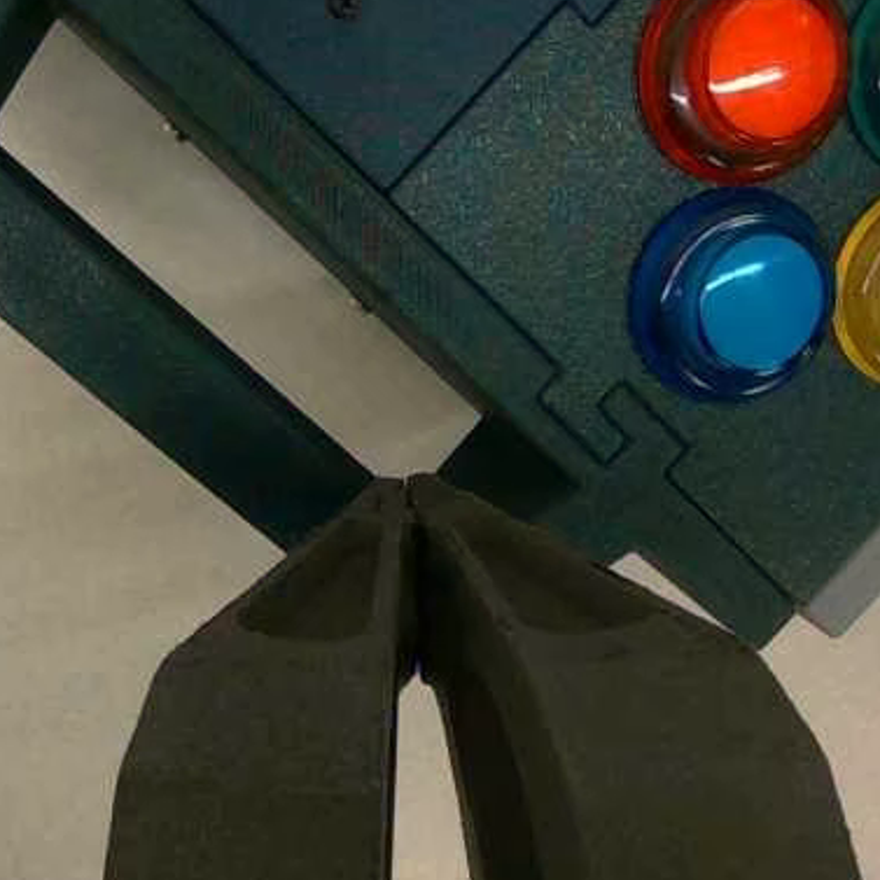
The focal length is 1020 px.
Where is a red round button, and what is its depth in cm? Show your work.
Pixel: (745, 61)
Edges: (638, 68), (846, 68)
Size in the image = 846 - 638 = 208 px
Real size ≈ 3.0 cm
Depth = focal length · real size / size in the image = 1020 · 3.0 / 208 = 14.7 cm
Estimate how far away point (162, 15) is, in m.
0.14
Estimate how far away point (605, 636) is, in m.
0.09
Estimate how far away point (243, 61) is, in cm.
13.8
